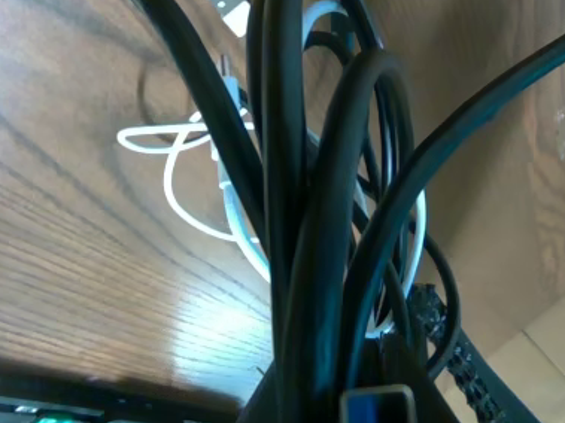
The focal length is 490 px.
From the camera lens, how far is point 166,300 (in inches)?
13.71

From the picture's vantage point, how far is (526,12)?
308mm

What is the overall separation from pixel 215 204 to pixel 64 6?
0.139 metres

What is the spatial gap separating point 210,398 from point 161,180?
0.881ft

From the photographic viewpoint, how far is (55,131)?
235 millimetres

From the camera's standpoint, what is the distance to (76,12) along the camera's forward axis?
0.204 meters

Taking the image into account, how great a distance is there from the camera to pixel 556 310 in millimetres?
808

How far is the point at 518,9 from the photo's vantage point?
30.2cm

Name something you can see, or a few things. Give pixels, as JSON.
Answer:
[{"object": "black cables", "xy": [312, 192]}]

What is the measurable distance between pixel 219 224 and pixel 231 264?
43 millimetres

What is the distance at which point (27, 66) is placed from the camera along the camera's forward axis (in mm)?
211

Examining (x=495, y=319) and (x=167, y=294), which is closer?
(x=167, y=294)

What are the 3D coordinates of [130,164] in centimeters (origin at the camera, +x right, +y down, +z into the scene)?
(-7.8, -2.5, 26.3)

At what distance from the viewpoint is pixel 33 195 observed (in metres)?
0.253

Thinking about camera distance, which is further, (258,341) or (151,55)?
(258,341)

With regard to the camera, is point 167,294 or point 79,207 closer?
point 79,207

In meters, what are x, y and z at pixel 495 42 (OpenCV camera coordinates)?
(0.147, -0.117, 0.314)

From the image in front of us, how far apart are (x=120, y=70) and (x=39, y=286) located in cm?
13.9
